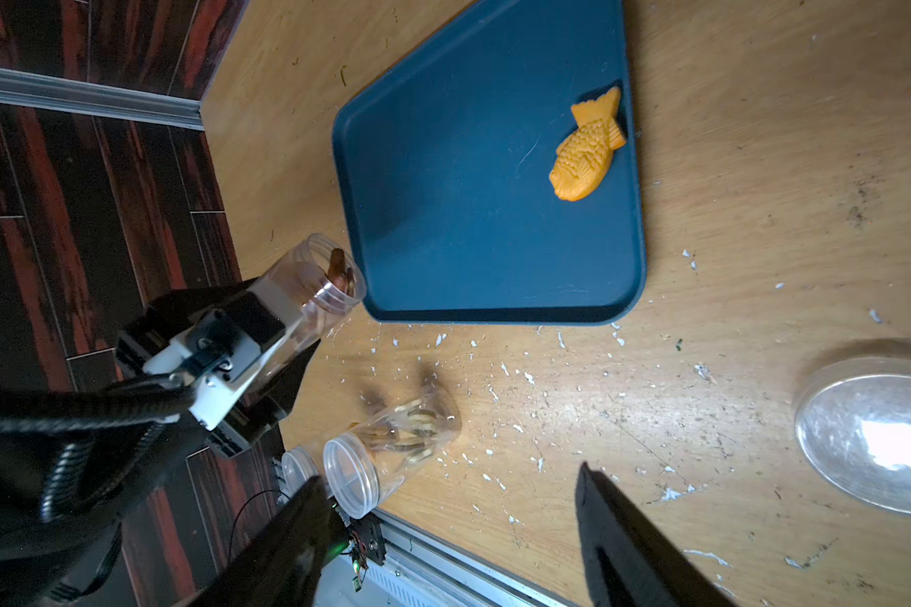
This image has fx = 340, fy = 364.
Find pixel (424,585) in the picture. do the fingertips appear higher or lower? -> In the picture, the fingertips appear higher than pixel (424,585).
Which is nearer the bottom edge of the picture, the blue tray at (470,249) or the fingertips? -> The fingertips are nearer the bottom of the picture than the blue tray at (470,249).
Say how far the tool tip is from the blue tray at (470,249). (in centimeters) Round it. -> Estimated at 23 cm.
